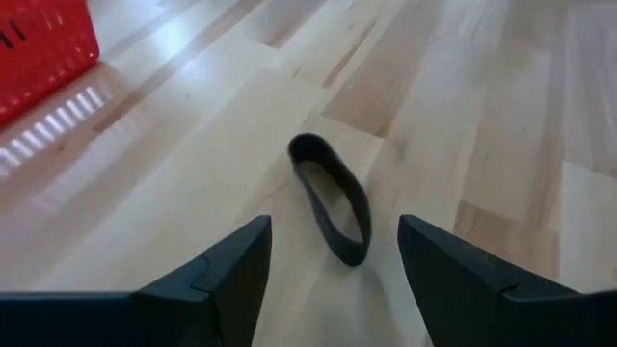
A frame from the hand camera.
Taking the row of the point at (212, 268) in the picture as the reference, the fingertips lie above it.
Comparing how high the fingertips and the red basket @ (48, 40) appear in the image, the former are lower.
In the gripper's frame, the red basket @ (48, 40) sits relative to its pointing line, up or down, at 6.7 centimeters up.
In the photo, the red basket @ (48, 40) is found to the left of the gripper.
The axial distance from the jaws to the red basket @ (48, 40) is 8.0 centimeters.
